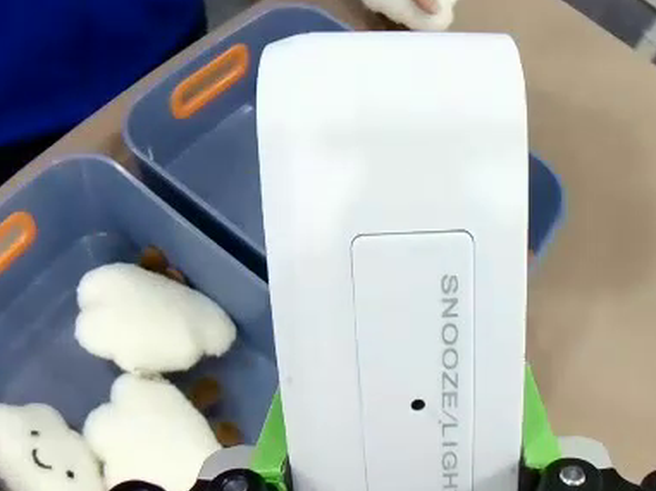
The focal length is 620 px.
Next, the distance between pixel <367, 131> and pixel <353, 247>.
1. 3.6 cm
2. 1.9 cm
2. 1.9 cm
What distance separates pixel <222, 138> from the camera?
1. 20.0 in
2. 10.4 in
1. 20.0 in
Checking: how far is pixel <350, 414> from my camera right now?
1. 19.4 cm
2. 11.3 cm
2. 11.3 cm
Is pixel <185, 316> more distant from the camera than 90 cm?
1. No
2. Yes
1. No
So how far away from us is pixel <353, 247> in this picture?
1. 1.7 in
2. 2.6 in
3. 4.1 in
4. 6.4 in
3. 4.1 in
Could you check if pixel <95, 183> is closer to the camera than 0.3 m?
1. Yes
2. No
2. No
